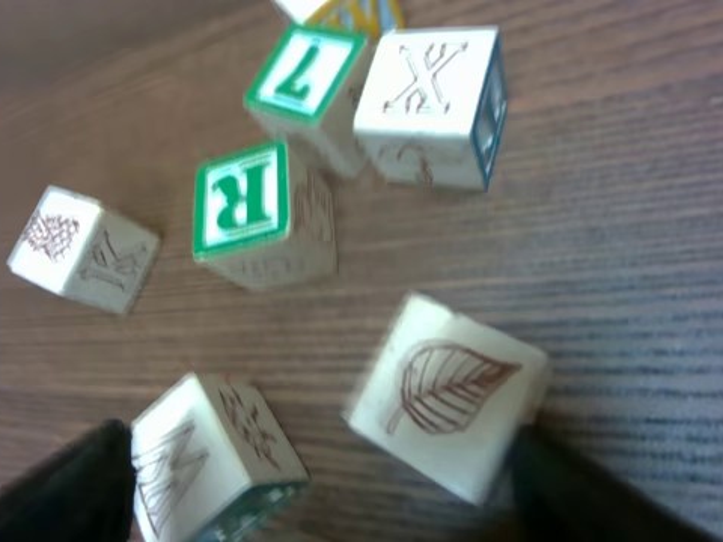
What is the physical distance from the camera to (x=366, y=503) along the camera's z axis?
0.392 ft

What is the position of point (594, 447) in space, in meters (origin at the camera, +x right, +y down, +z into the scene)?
(0.050, 0.038, 0.107)

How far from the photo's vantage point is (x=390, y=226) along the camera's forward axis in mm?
141

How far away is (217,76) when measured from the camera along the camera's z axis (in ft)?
0.63

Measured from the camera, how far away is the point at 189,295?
0.16 metres

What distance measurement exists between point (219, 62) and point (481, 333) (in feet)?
0.52

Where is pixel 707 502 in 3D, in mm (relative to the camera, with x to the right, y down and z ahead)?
(67, 45, 97)

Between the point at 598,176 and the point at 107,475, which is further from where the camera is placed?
the point at 598,176

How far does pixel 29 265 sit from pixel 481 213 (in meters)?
0.14

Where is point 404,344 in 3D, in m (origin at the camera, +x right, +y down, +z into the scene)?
(0.008, 0.014, 0.097)

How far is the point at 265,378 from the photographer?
0.14m

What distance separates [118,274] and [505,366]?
129 millimetres

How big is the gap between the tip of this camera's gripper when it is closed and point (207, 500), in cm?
3.1

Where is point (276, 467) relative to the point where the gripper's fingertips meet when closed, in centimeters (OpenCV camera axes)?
(-1.5, 1.2, 1.9)

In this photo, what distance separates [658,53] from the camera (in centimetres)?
13.0

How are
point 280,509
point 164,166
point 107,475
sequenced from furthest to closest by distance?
point 164,166 → point 280,509 → point 107,475

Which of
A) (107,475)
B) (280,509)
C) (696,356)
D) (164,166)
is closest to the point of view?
(107,475)

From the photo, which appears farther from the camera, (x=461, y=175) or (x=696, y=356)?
(x=461, y=175)

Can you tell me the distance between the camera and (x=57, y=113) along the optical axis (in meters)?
0.23

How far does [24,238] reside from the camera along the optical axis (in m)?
0.16

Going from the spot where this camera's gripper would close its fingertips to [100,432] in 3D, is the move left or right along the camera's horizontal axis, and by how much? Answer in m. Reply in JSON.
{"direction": "left", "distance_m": 0.040}

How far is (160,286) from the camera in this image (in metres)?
0.17

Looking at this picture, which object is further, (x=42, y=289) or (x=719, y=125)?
(x=42, y=289)

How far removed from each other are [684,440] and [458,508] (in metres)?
0.05

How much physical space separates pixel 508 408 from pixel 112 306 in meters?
0.13

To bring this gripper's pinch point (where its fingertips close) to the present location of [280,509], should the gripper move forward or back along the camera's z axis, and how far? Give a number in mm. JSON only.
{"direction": "forward", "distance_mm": 31}
